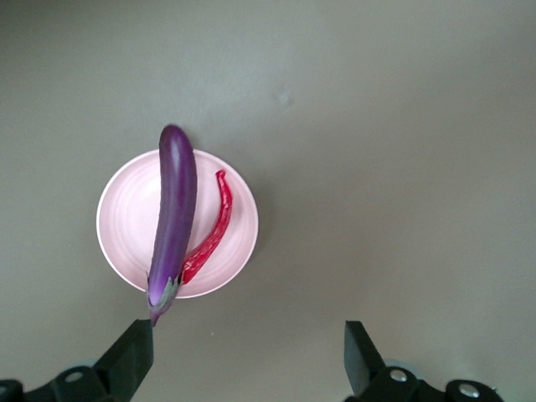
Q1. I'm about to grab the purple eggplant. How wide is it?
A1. It's about 3.9 cm across.

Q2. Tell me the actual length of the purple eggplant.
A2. Maybe 22.5 cm.

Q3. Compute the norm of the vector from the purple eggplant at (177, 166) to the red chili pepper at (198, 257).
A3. Straight line: 12.7 cm.

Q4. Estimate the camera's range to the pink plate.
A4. About 42.0 cm from the camera.

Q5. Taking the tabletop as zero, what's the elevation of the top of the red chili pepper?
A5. Its top is 2.8 cm up.

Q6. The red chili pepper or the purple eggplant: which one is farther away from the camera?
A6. The farther one is the red chili pepper.

